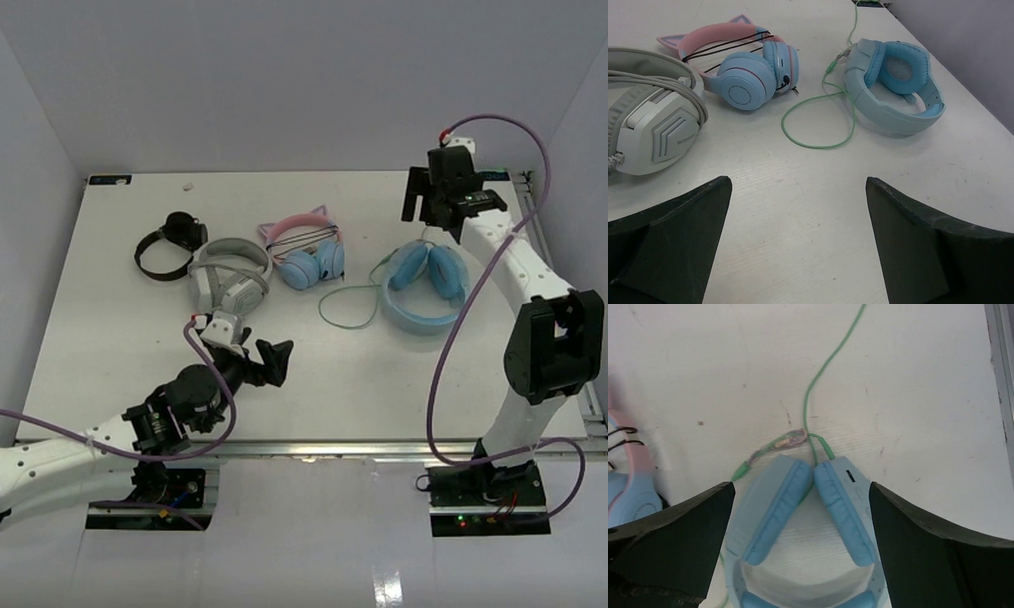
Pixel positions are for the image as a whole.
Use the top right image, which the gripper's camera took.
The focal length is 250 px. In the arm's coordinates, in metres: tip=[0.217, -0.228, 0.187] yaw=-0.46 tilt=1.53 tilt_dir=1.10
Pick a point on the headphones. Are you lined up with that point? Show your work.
Headphones: pixel (887, 120)
Going straight down, the gripper lands at: (758, 256)
Gap right in the picture: about 0.177 m
Gap up in the picture: about 0.212 m
Picture right, in the arm's axes = (cos(yaw), sin(yaw)) = (cos(-0.46), sin(-0.46)) = (0.896, -0.444)
Picture up, in the arm's axes = (-sin(yaw), cos(yaw)) = (0.444, 0.896)
Move = gap right * picture right + gap up * picture up = 0.177 * (0.896, -0.444) + 0.212 * (0.444, 0.896) = (0.253, 0.111) m
New position = tip + move = (0.217, -0.228) + (0.253, 0.111) = (0.470, -0.117) m
Length of the move = sqrt(0.253^2 + 0.111^2) = 0.276 m
Lined up (within 0.02 m)? 0.276 >= 0.02, so no
